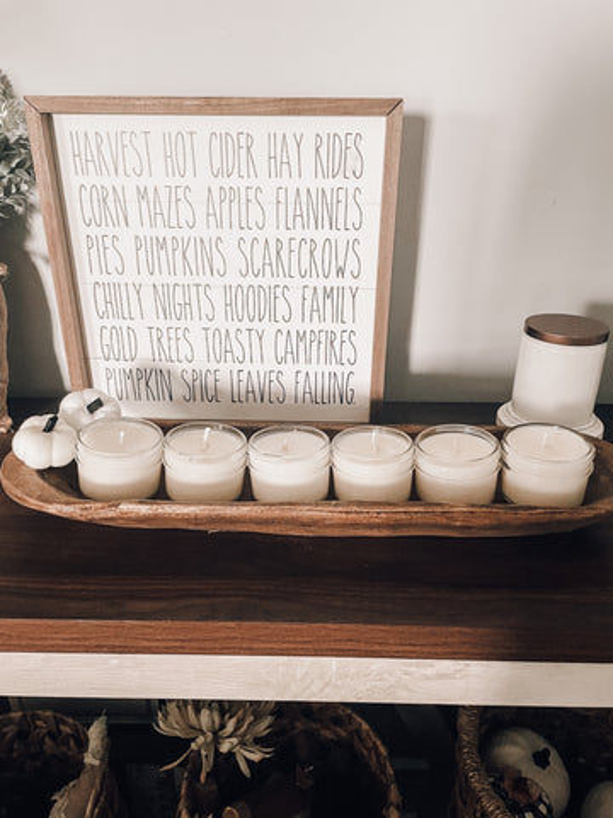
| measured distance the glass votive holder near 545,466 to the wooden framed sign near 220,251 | 35.2 cm |
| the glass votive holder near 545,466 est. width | 7.4 cm |
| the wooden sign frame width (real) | 31.3 cm |
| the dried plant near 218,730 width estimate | 10.5 cm |
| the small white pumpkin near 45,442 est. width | 5.3 cm |
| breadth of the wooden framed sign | 35.3 cm |
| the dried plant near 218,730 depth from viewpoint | 86.6 cm |
